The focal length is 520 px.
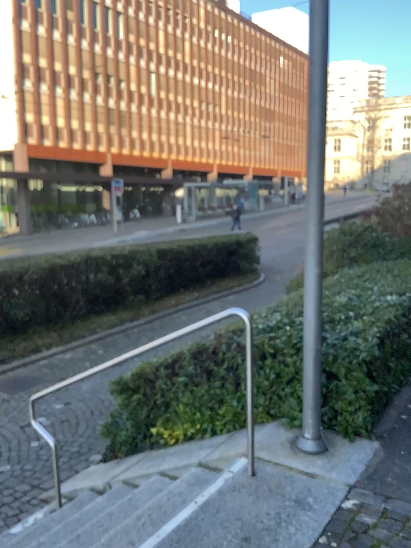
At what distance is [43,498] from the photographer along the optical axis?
179 inches

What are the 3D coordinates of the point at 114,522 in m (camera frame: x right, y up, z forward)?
(-0.52, -1.42, 3.02)

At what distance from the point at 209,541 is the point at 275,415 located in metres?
1.43

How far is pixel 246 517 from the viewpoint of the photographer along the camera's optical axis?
2658 mm

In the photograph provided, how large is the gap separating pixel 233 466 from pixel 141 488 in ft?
2.54

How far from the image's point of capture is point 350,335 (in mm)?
3978

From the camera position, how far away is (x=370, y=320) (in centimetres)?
418

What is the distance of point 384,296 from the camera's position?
15.8 ft

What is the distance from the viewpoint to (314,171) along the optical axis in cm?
318

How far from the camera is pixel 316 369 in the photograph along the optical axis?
3.35m

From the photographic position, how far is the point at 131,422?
4694mm

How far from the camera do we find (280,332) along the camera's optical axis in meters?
3.96

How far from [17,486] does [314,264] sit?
3256 mm

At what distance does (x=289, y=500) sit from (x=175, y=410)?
1684 mm

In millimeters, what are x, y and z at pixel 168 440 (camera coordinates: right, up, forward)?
(-308, -1369, 4357)

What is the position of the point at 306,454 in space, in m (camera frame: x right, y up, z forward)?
(0.64, -1.14, 3.31)
